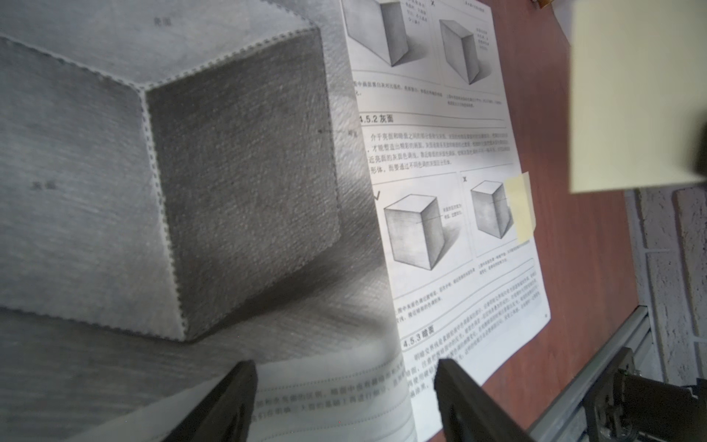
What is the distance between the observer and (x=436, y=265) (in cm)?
15.7

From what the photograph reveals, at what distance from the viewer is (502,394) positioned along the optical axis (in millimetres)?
197

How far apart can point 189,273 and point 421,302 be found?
12.1 centimetres

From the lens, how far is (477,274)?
0.589ft

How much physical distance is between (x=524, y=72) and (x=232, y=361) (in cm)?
35.7

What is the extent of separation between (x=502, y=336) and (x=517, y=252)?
0.068 m

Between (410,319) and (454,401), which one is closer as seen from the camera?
(454,401)

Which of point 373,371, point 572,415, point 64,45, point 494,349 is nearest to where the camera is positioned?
point 64,45

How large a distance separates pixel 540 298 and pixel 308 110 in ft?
0.889

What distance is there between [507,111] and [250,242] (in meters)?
0.254

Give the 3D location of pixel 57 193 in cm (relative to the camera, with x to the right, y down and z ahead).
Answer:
(-8.7, -0.9, 7.4)

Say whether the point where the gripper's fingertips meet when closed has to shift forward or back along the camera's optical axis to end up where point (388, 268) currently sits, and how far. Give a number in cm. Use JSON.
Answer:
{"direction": "forward", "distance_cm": 4.2}

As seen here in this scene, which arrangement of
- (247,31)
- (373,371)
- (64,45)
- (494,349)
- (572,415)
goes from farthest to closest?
(572,415), (494,349), (373,371), (247,31), (64,45)

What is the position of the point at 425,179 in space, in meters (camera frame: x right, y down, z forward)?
(0.048, -0.027, 0.156)

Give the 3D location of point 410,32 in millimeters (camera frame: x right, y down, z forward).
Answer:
(40, -116, 160)

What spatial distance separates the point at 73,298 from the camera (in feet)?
0.242

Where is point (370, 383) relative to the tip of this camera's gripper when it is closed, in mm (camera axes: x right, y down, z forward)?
(11, 26, 31)

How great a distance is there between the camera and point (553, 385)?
252mm

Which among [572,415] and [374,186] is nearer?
[374,186]

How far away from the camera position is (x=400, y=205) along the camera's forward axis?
14.4cm

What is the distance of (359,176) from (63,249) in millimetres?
111

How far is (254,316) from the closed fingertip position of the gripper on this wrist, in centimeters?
4.2

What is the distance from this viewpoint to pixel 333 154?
12.1cm

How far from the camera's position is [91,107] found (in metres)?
0.078

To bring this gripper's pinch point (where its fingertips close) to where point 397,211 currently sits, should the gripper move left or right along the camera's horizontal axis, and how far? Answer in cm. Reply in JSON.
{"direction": "right", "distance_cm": 2.8}

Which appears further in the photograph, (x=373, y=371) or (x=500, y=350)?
(x=500, y=350)

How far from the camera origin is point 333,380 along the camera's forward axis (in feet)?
0.381
